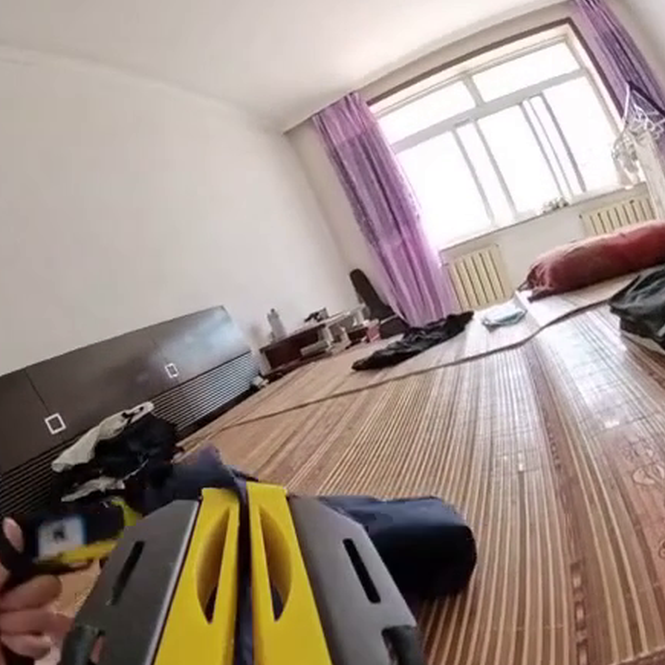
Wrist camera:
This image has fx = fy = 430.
- more distant of pixel column 71, row 274 / pixel column 153, row 323: pixel column 153, row 323
- viewer distance to pixel column 271, row 112 (meters): 5.25
- pixel column 253, row 74 distance from viewpoint (meters): 4.28
- pixel column 554, row 239 camera distance (meters): 4.90
- direct distance pixel column 434, row 217–pixel column 525, row 254 (meters): 1.20
- lens-to-pixel column 525, row 254 distance (meters): 5.05
- distance from camera to pixel column 434, row 217 (meters): 5.53
- pixel column 271, row 112 to pixel column 153, row 323 dist (meters): 3.74
